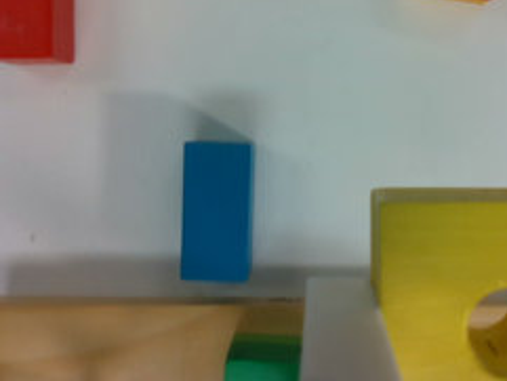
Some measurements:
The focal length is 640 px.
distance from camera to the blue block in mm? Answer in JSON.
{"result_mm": 277}

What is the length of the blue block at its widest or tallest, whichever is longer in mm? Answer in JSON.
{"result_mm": 59}

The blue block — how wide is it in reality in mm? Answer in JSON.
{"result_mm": 29}

